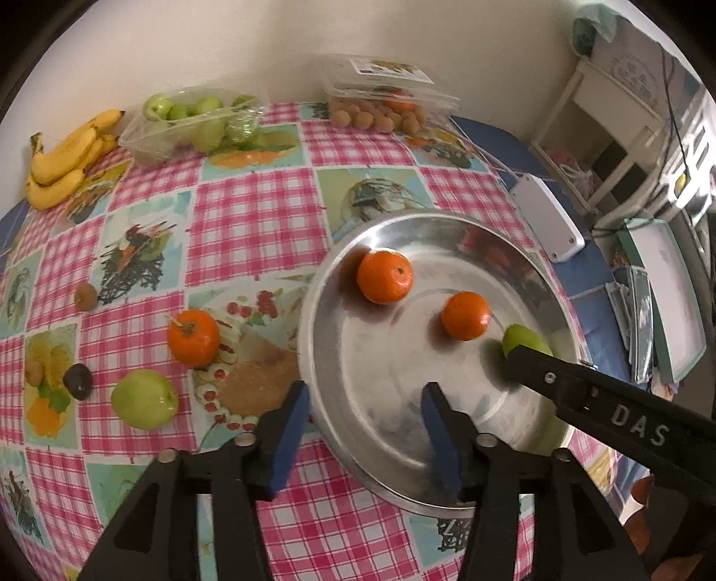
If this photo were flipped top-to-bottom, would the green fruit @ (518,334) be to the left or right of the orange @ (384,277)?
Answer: right
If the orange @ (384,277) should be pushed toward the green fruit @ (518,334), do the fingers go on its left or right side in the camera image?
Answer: left
